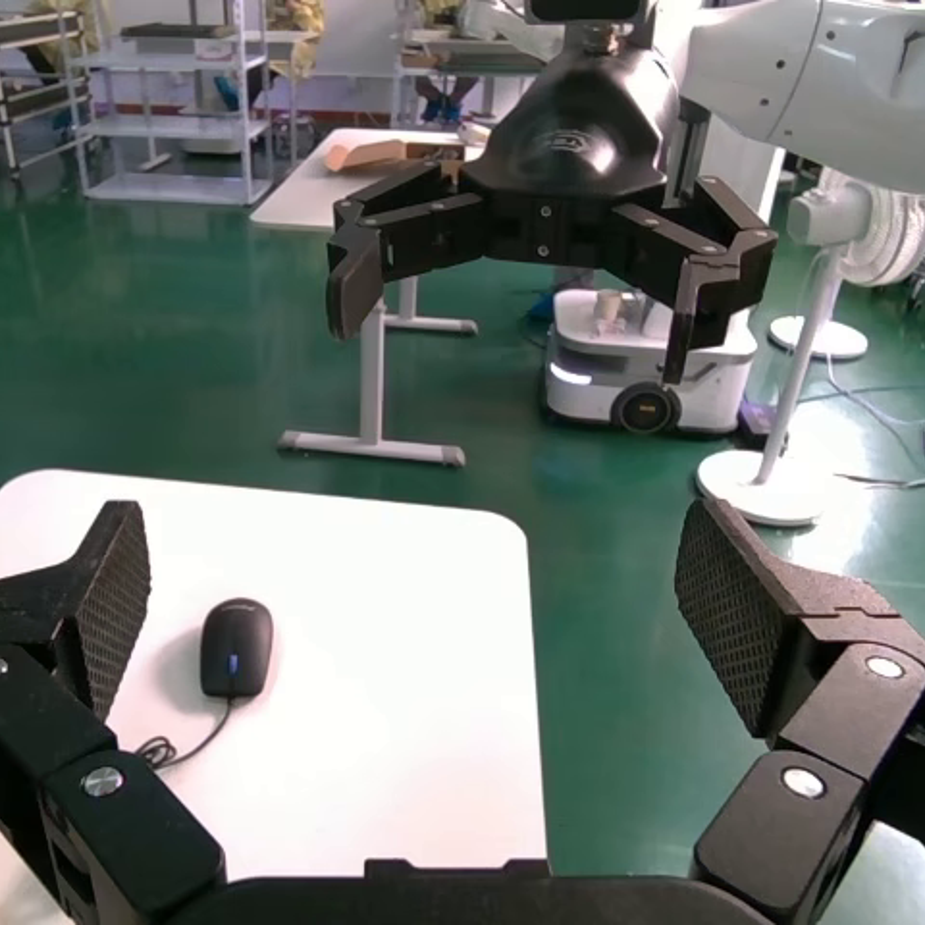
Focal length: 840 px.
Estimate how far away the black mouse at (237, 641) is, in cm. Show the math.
Actual size ≈ 8.0 cm
Endpoints: (237, 600), (237, 698)
Size in pixels = 698 - 600 = 98 px
Distance from the camera = focal length * actual size / size in pixels = 840 * 8.0 / 98 = 68.6 cm
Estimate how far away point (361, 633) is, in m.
0.767
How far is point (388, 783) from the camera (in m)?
0.633
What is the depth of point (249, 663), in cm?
67.7
